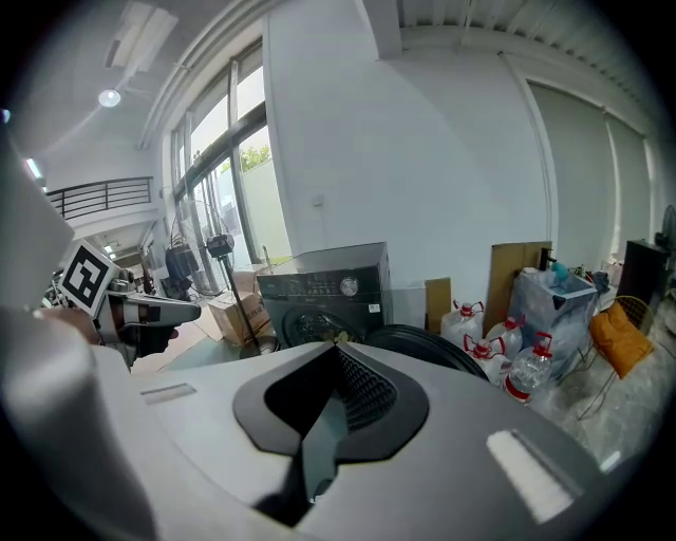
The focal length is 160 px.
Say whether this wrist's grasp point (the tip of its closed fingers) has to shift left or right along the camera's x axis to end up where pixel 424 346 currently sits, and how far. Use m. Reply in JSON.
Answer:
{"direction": "right", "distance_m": 0.231}

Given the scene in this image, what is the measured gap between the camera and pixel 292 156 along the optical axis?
1234mm

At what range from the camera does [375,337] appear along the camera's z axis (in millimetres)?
486

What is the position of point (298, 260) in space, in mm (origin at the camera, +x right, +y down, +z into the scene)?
(-228, -23, 900)

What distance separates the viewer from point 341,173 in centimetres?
114.5

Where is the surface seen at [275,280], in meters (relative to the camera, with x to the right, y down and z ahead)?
(-0.279, 0.072, 0.677)

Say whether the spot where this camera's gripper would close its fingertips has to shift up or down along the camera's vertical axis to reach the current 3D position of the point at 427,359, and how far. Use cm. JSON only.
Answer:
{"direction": "down", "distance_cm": 20.1}

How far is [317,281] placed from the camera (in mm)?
591

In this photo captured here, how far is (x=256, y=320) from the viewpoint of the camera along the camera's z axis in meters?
1.565

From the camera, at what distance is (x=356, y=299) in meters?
0.562

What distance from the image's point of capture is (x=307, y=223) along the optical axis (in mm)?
1375

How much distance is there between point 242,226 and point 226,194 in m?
0.668

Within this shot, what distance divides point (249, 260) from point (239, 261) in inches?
12.41

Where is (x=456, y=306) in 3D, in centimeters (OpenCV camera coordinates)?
(70.8, 25.5, 80.9)

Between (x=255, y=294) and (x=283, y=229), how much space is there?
80.7cm

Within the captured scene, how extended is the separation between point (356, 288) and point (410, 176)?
940mm

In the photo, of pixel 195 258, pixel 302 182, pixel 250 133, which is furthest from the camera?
pixel 195 258

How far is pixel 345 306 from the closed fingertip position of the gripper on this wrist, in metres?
0.492

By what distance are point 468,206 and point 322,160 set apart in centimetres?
115.5

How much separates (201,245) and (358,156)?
133.05 inches

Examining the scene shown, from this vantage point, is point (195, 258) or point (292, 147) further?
point (195, 258)

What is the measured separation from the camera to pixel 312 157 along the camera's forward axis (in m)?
1.181

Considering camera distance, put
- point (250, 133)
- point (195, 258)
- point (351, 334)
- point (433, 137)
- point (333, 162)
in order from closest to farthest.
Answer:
point (351, 334) → point (433, 137) → point (333, 162) → point (250, 133) → point (195, 258)

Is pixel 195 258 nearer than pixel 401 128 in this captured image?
No

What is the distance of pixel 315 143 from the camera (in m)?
1.131

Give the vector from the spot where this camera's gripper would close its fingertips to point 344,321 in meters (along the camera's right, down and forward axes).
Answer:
(0.034, 0.175, 0.507)
